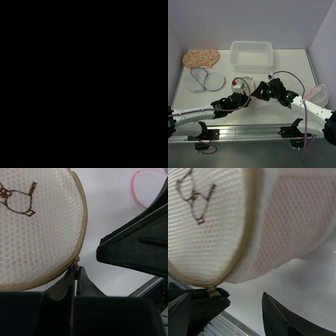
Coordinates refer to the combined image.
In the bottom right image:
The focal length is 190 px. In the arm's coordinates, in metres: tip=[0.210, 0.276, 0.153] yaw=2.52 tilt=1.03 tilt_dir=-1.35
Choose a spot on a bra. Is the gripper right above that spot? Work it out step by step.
Bra: pixel (301, 213)
Where the gripper would land: (316, 270)
Offset right in the picture ≈ 0.025 m (as if seen from straight overhead; perspective puts the point's pixel left of the landing spot)
Offset up in the picture ≈ 0.065 m
Picture right, in the arm's axes = (cos(yaw), sin(yaw)) = (cos(2.52), sin(2.52)) = (-0.813, 0.582)
Picture up, in the arm's axes = (-sin(yaw), cos(yaw)) = (-0.582, -0.813)
Move = offset right × picture right + offset up × picture up = 0.025 × (-0.813, 0.582) + 0.065 × (-0.582, -0.813) = (-0.058, -0.038) m
Target = tip + move = (0.210, 0.276) + (-0.058, -0.038) = (0.152, 0.238) m
Length of the move = √((-0.058)² + (-0.038)²) = 0.069 m
Lined up (within 0.02 m)? 0.069 ≥ 0.02, so no
